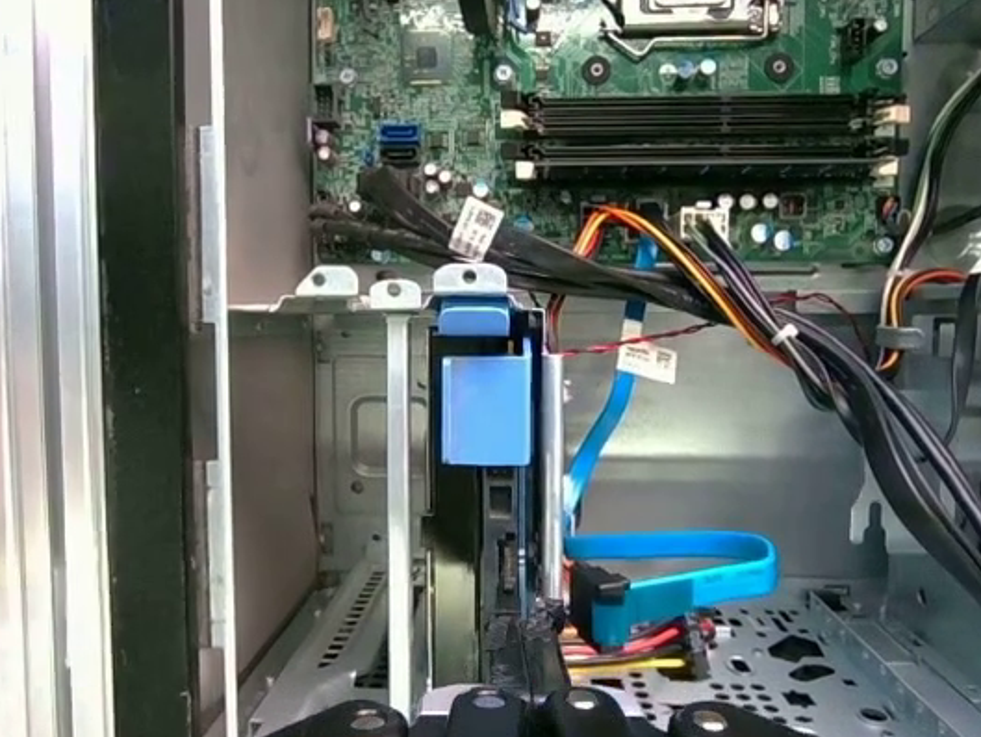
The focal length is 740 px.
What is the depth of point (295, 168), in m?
0.294
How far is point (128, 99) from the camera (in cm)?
15.9
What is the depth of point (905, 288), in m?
0.283
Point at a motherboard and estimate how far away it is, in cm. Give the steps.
Location: (547, 64)
Edges: (314, 86), (902, 86)
Apparent span = 902 − 314 = 588 px
Physical span ≈ 24.0 cm
Distance = focal length × physical span ÷ apparent span = 740 × 24.0 ÷ 588 = 30.2 cm
